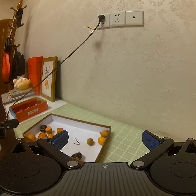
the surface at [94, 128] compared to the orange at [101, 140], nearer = orange at [101, 140]
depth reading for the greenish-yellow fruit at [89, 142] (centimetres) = 41.4
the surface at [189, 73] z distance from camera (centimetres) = 34.1
